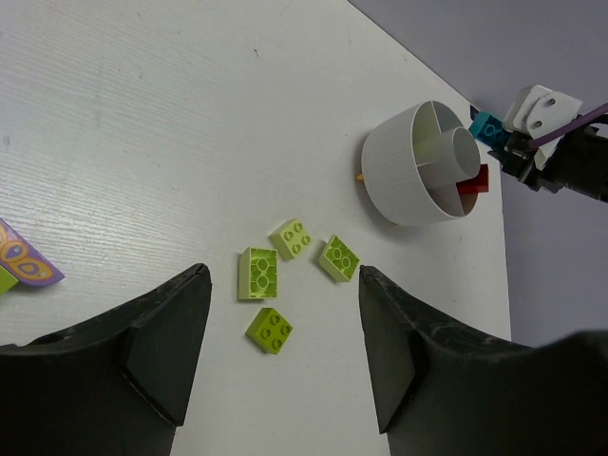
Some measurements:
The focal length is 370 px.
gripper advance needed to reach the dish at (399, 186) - 23 cm
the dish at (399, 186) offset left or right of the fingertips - 12 cm right
